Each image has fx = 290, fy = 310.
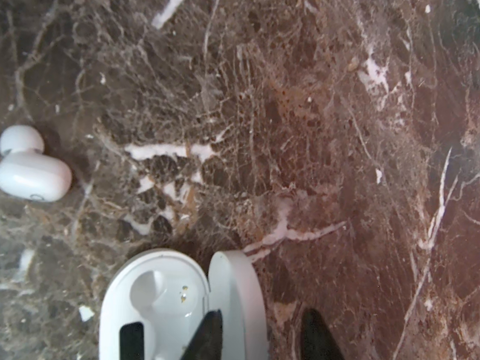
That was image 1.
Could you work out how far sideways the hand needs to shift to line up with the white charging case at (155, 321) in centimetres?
Relative to the jaws, the side-to-side position of the white charging case at (155, 321) is 3.8 cm left.

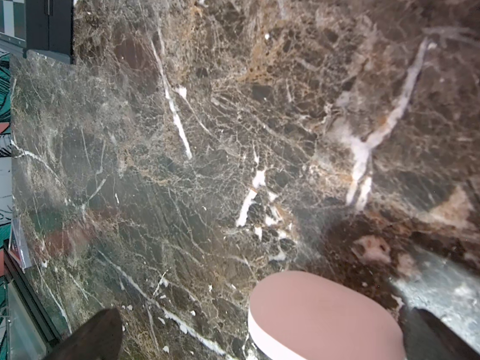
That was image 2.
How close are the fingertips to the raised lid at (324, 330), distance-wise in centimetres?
The raised lid at (324, 330) lies roughly 2.5 cm from the fingertips.

